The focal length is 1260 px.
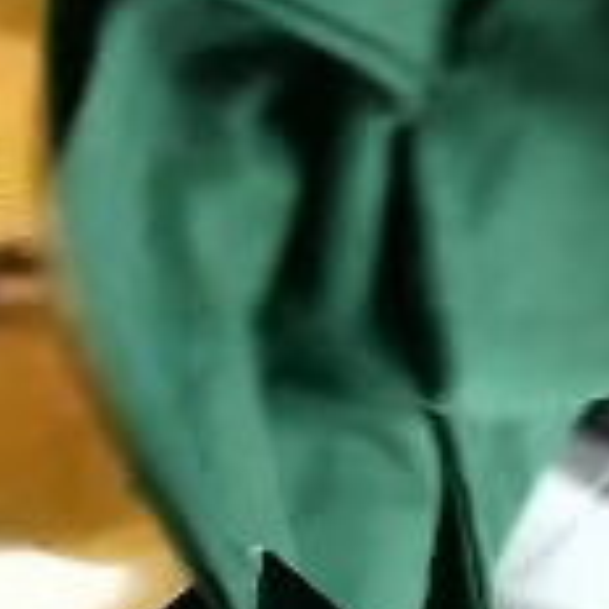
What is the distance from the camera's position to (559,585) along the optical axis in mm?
383

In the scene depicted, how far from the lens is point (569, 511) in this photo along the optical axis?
38.5 cm

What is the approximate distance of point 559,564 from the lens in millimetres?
383

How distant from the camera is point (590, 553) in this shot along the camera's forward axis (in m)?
0.393
